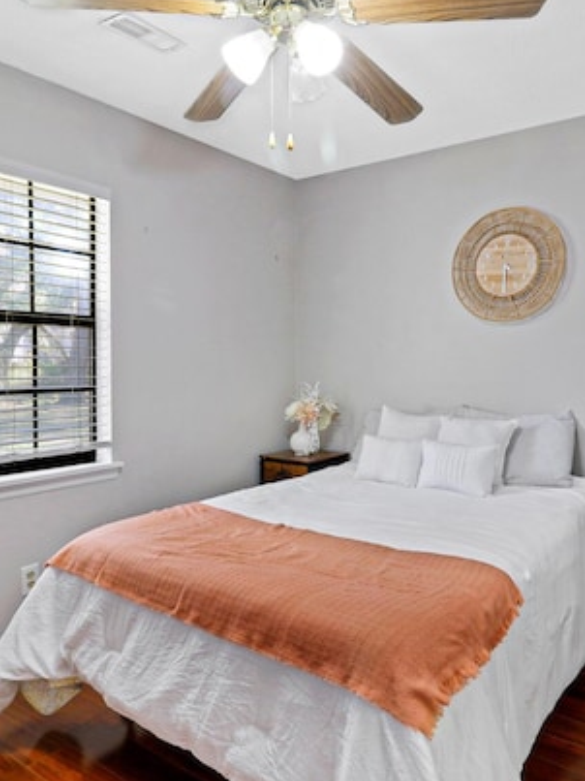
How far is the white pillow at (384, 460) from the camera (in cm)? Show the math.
Edges: (357, 455), (420, 465)
Actual size ≈ 34.7 cm
Apparent size = sqrt((420 - 357)^2 + (465 - 455)^2) = 64 px
Focal length ≈ 580 px
Depth = focal length * actual size / apparent size = 580 * 34.7 / 64 = 314.5 cm
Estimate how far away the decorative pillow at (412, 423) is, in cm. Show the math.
Edges: (378, 420), (438, 430)
Actual size ≈ 35.5 cm
Apparent size = sqrt((438 - 378)^2 + (430 - 420)^2) = 61 px
Depth = focal length * actual size / apparent size = 580 * 35.5 / 61 = 337.5 cm
